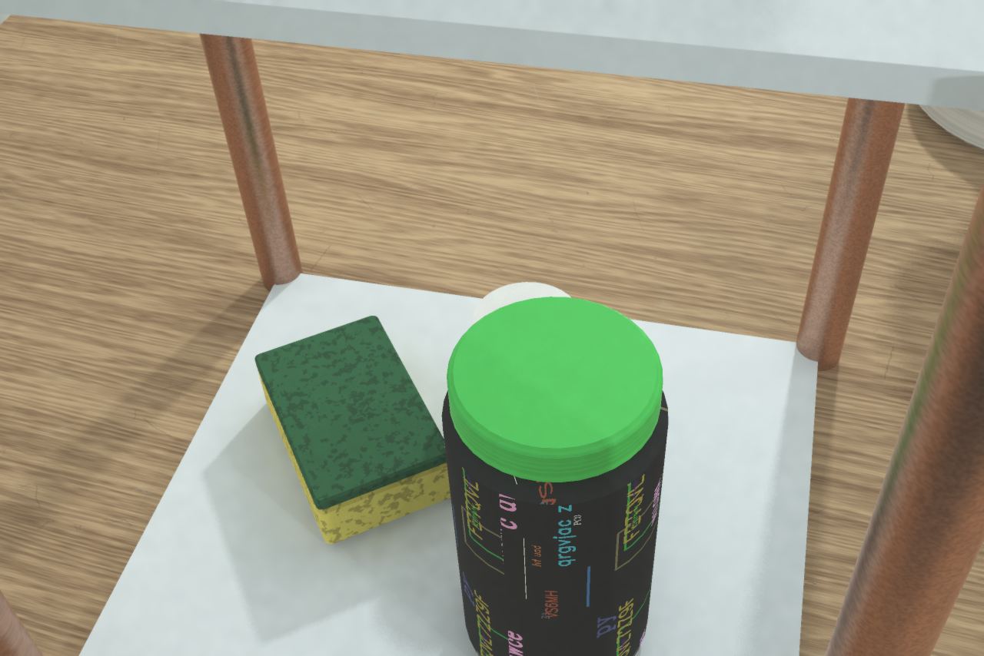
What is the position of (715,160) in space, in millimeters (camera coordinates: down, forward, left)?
(-92, 639, -123)

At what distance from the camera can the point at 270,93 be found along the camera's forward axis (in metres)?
0.70

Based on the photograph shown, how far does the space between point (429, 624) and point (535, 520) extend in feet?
0.41

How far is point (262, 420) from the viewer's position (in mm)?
515

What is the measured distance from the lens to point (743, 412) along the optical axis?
19.95 inches

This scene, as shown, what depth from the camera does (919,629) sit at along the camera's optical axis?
0.23 meters

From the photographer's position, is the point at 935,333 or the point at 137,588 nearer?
the point at 935,333

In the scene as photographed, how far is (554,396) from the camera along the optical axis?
33.2 cm

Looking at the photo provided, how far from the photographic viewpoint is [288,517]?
0.48 m

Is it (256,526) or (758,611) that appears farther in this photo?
(256,526)

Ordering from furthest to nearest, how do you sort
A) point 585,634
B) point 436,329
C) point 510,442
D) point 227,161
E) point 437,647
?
point 227,161 > point 436,329 > point 437,647 > point 585,634 > point 510,442

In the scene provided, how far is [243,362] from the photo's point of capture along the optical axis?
1.772 ft

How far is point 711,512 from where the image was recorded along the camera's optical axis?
0.47 m

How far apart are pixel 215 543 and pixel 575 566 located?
0.595 ft

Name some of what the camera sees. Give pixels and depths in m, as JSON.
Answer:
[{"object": "jar", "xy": [555, 477], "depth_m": 0.325}]

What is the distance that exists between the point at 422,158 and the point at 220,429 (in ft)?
0.70

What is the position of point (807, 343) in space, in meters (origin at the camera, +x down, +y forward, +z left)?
(0.007, 0.521, -0.141)

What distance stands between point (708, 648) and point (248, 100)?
11.51 inches
